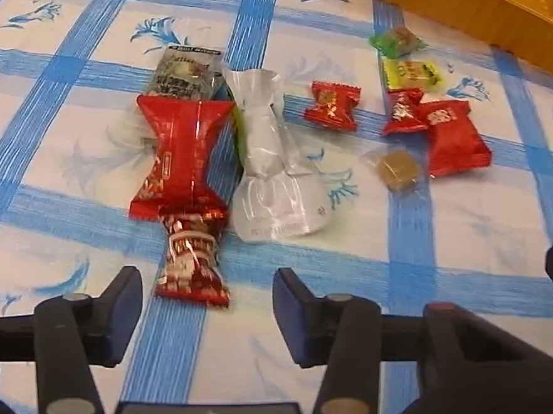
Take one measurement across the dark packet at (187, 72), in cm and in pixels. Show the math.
Real size ≈ 4.1 cm
Edge pixels: (156, 69), (221, 77)
Size in pixels = √((221 - 156)² + (77 - 69)²) = 65 px
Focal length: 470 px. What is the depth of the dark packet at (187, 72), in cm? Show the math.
Depth = focal length × real size / size in pixels = 470 × 4.1 / 65 = 29.6 cm
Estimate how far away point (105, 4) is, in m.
0.37
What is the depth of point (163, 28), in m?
0.35
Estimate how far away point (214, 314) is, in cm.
21.2
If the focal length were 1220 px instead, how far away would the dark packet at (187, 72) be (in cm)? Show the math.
Depth = focal length × real size / size in pixels = 1220 × 4.1 / 65 = 77.0 cm
